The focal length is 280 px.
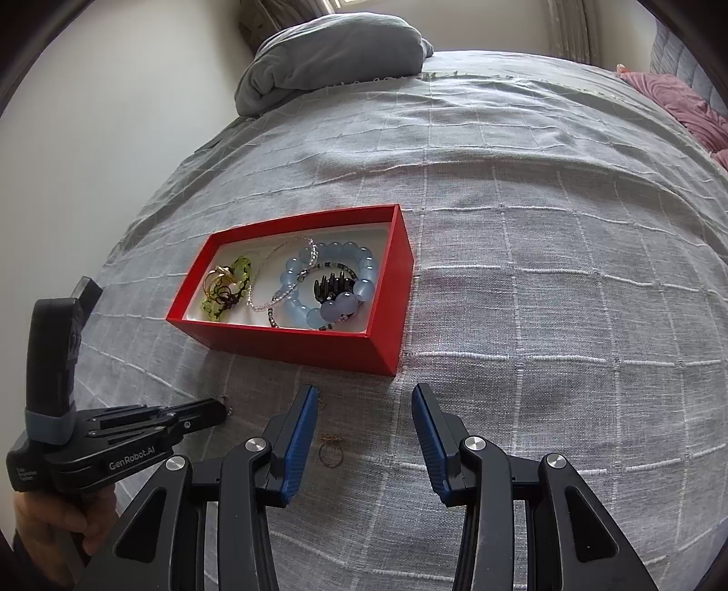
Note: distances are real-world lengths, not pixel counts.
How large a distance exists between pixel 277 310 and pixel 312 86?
0.765 metres

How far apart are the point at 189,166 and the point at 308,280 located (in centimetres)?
79.4

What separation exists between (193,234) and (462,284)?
0.392m

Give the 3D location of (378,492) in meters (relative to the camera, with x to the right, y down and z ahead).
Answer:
(0.007, 0.099, 0.139)

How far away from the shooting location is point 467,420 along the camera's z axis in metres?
0.146

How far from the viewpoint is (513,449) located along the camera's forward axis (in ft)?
0.421

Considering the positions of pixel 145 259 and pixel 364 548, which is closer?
pixel 364 548

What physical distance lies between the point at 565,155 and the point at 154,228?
0.726m

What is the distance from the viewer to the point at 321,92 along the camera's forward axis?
57.6 cm

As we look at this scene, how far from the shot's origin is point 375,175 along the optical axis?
0.930 feet

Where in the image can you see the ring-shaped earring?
(329, 453)

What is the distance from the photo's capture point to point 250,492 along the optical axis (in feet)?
0.188

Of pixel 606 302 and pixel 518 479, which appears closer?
pixel 518 479

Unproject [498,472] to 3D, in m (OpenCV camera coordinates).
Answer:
(0.037, 0.043, 0.064)

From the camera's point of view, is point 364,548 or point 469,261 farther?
point 469,261

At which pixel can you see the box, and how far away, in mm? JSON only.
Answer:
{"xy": [295, 337], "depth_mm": 143}

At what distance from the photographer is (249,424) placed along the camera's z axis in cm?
18.3

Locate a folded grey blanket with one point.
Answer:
(332, 53)

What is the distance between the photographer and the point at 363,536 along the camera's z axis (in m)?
0.125

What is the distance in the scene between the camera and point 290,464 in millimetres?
73
